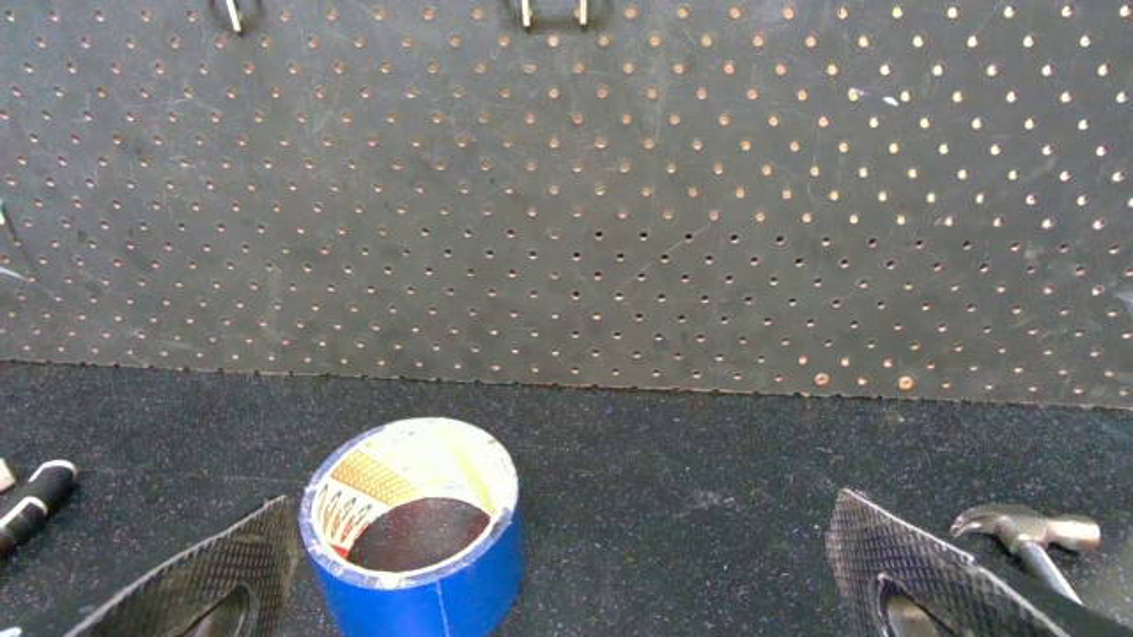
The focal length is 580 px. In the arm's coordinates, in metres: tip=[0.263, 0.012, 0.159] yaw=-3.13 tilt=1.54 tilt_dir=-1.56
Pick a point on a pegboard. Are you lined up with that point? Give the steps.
Pegboard: pixel (781, 197)
Going straight down, the gripper lands: below the image
Gap right in the image ~ 0.114 m
Gap up in the image ~ 0.236 m
Image right, in the arm's axes = (cos(yaw), sin(yaw)) = (cos(-3.13), sin(-3.13)) = (-1.000, -0.012)
Image up, in the arm's axes = (-sin(yaw), cos(yaw)) = (0.012, -1.000)
Move = gap right * image right + gap up * image up = 0.114 * (-1.000, -0.012) + 0.236 * (0.012, -1.000) = (-0.111, -0.237) m
Target = tip + move = (0.263, 0.012) + (-0.111, -0.237) = (0.152, -0.225) m
Distance to move = sqrt((-0.111)**2 + (-0.237)**2) = 0.262 m
Lined up (within 0.02 m)? 0.262 >= 0.02, so no
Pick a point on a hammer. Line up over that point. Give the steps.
Hammer: pixel (1024, 529)
Going straight down, the gripper lands: below the image
Gap right in the image ~ 0.209 m
Gap up in the image ~ 0.115 m
Image right, in the arm's axes = (cos(yaw), sin(yaw)) = (cos(-3.13), sin(-3.13)) = (-1.000, -0.012)
Image up, in the arm's axes = (-sin(yaw), cos(yaw)) = (0.012, -1.000)
Move = gap right * image right + gap up * image up = 0.209 * (-1.000, -0.012) + 0.115 * (0.012, -1.000) = (-0.208, -0.118) m
Target = tip + move = (0.263, 0.012) + (-0.208, -0.118) = (0.055, -0.106) m
Distance to move = sqrt((-0.208)**2 + (-0.118)**2) = 0.239 m
Already lined up (within 0.02 m)? 0.239 >= 0.02, so no
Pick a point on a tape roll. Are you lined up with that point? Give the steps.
Tape roll: pixel (411, 496)
Going straight down, the gripper lands: below the image
Gap right in the image ~ -0.081 m
Gap up in the image ~ 0.143 m
Image right, in the arm's axes = (cos(yaw), sin(yaw)) = (cos(-3.13), sin(-3.13)) = (-1.000, -0.012)
Image up, in the arm's axes = (-sin(yaw), cos(yaw)) = (0.012, -1.000)
Move = gap right * image right + gap up * image up = -0.081 * (-1.000, -0.012) + 0.143 * (0.012, -1.000) = (0.083, -0.142) m
Target = tip + move = (0.263, 0.012) + (0.083, -0.142) = (0.346, -0.130) m
Distance to move = sqrt(0.083**2 + (-0.142)**2) = 0.164 m
Lined up (within 0.02 m)? 0.164 >= 0.02, so no
